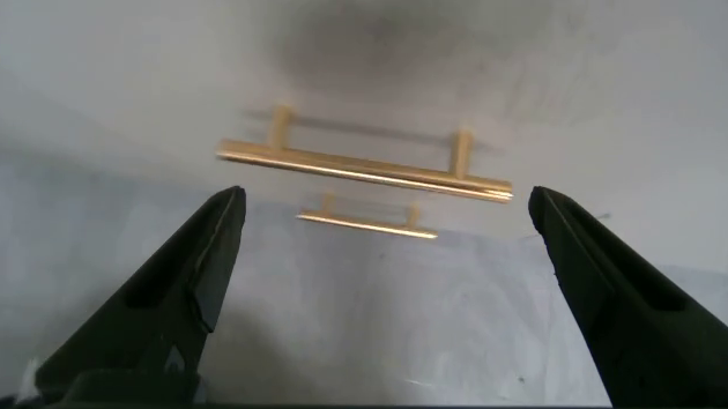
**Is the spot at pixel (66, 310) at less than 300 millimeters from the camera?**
no

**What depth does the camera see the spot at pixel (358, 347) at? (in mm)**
561 millimeters

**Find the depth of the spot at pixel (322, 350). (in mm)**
561 millimeters

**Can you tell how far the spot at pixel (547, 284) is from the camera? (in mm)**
583 millimeters

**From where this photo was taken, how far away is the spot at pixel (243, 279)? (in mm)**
582 millimeters

